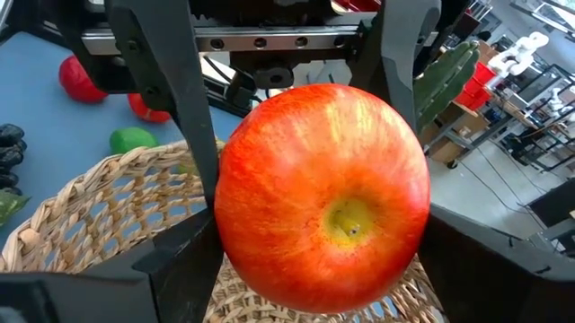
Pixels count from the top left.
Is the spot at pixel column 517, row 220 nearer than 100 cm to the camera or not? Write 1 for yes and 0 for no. 0
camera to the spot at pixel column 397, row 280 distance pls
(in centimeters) 9.0 cm or so.
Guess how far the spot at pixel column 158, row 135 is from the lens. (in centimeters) 46.1 cm, roughly.
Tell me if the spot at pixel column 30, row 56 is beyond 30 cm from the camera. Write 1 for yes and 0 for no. 1
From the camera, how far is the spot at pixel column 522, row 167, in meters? I'd say 5.299 m.
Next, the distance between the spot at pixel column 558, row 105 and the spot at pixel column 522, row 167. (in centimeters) It's about 117.3 cm.
